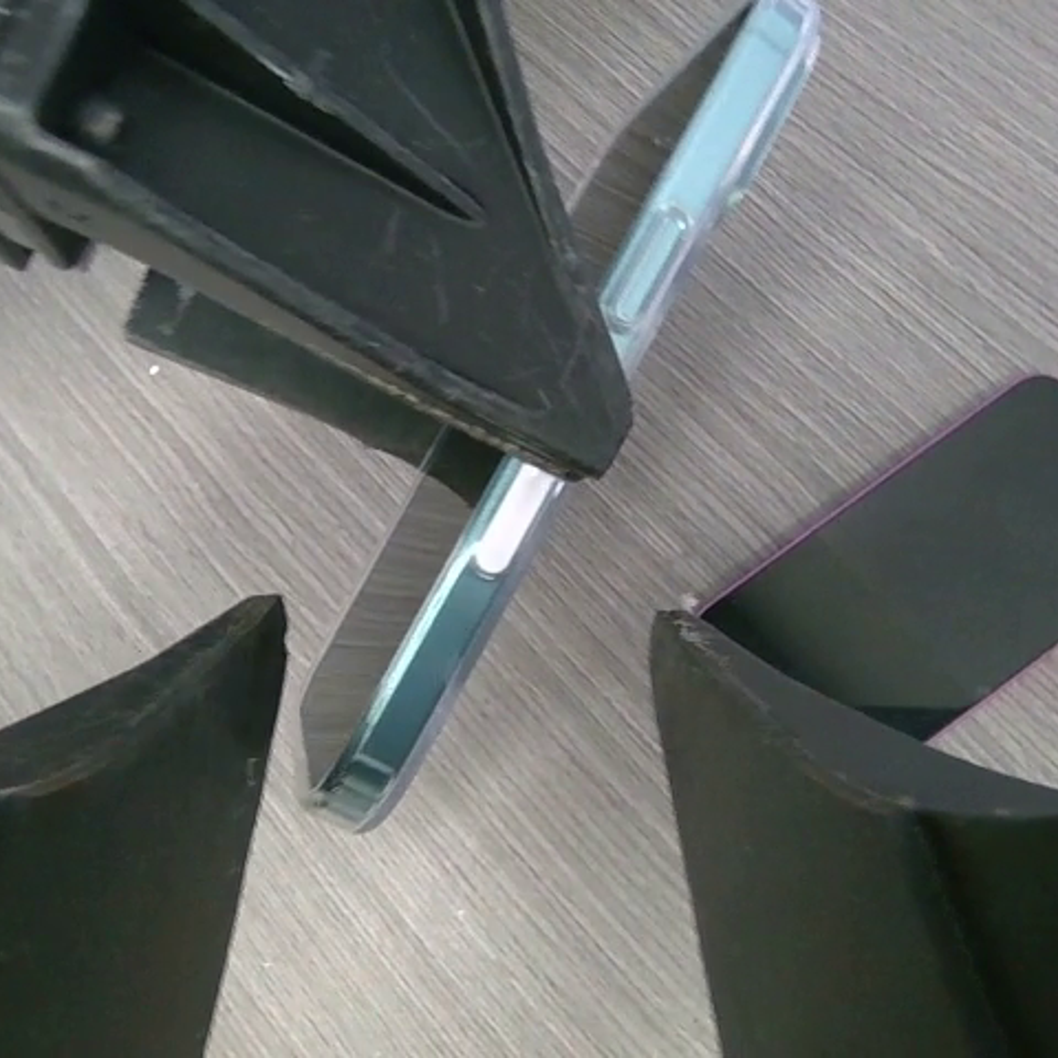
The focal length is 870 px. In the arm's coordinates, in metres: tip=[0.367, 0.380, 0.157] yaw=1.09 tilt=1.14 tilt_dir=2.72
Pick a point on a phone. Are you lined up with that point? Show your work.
Phone: at (1021, 523)
Going straight down, the gripper lands at: (463, 632)
Error right in the picture ≈ 0.154 m
Error up in the picture ≈ 0.050 m
Picture right, in the arm's axes = (cos(yaw), sin(yaw)) = (cos(1.09), sin(1.09)) = (0.462, 0.887)
Picture up, in the arm's axes = (-sin(yaw), cos(yaw)) = (-0.887, 0.462)
Move = error right × picture right + error up × picture up = 0.154 × (0.462, 0.887) + 0.050 × (-0.887, 0.462) = (0.027, 0.160) m
New position = tip + move = (0.367, 0.380) + (0.027, 0.160) = (0.394, 0.540) m
Length of the move = √(0.027² + 0.160²) = 0.162 m
Lined up (within 0.02 m)? 0.162 ≥ 0.02, so no
